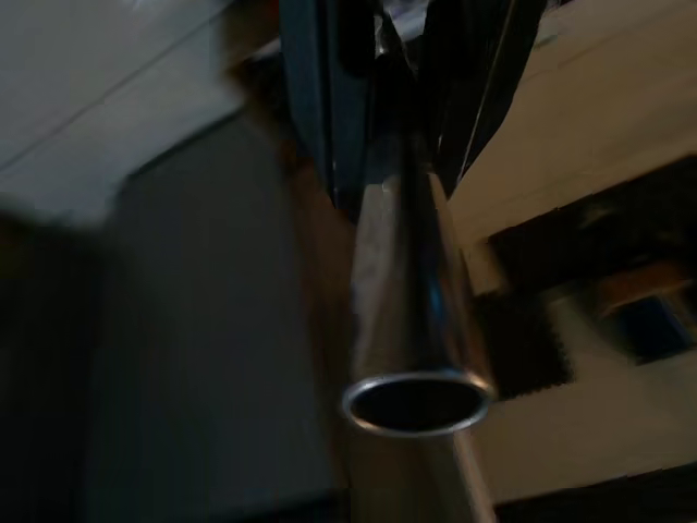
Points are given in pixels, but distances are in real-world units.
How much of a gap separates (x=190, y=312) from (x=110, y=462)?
1.039ft

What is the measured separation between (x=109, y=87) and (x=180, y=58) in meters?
0.158

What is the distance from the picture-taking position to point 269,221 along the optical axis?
83.0cm

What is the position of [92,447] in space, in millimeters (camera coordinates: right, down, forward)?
(-492, 365, 842)

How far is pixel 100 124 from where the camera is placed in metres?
0.936

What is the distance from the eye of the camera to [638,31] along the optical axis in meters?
0.861

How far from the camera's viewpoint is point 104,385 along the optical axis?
86.8cm

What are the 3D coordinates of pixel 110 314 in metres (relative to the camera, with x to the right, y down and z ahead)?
(-0.502, 0.122, 0.927)

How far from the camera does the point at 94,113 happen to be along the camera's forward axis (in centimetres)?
91.0

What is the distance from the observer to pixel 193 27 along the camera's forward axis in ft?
2.618

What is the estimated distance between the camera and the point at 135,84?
0.866m

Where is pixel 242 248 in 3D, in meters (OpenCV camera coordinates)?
(-0.201, -0.014, 0.835)

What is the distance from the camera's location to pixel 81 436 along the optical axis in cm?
84.9

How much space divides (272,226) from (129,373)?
403mm

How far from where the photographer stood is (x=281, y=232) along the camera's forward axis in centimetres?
81.7

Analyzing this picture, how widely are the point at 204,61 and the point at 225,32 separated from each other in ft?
0.250
